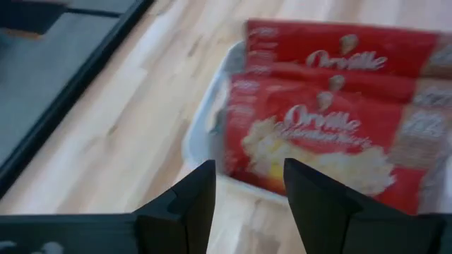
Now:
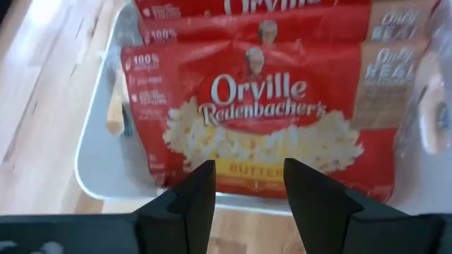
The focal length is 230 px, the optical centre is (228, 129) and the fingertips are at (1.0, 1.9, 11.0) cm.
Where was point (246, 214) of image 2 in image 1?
[286, 216]
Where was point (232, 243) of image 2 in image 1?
[269, 238]
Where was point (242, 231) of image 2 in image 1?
[279, 229]
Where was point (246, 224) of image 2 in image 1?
[284, 223]
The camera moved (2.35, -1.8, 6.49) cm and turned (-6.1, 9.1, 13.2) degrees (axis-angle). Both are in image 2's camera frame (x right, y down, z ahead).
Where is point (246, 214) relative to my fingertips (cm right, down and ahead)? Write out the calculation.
In image 1: (286, 216)
Lens distortion: small
Without the rotation = (286, 216) rotated by (6.1, -9.1, -13.2) degrees = (262, 177)
Disparity in y = 177 − 214 = -37 px
Pixels from centre = 177 − 129 = 48 px
Depth = (focal length × move down − pixels from centre × move ahead) / disparity = (230 × (-1.8) − 48 × 6.49) / (-37) = (-414 − 311.52) / (-37) = -725.52 / (-37) = 19.6 cm
Right of the camera ≈ 1.6 cm
Down from the camera ≈ 7.4 cm
From the fingertips = (right, down, depth) − fingertips = (1.6, 7.4, 19.6) − (1.0, 1.9, 11.0) = (0.6, 5.5, 8.6) cm
Between the fingers? no
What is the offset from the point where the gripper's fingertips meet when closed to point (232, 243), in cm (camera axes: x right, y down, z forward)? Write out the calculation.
In image 1: (269, 238)
Lens distortion: small
Without the rotation = (269, 238) rotated by (6.1, -9.1, -13.2) degrees = (251, 200)
Disparity in y = 200 − 243 = -43 px
Pixels from centre = 200 − 129 = 71 px
Depth = (focal length × move down − pixels from centre × move ahead) / disparity = (230 × (-1.8) − 71 × 6.49) / (-43) = (-414 − 460.79) / (-43) = -874.79 / (-43) = 20.3 cm
Right of the camera = (x − centre x) × depth / focal length = (232 − 228) × 20.3 / 230 = 0.4 cm
Down from the camera = (y − centre y) × depth / focal length = (243 − 129) × 20.3 / 230 = 10.1 cm
From the fingertips = (right, down, depth) − fingertips = (0.4, 10.1, 20.3) − (1.0, 1.9, 11.0) = (-0.6, 8.2, 9.3) cm
Between the fingers? no
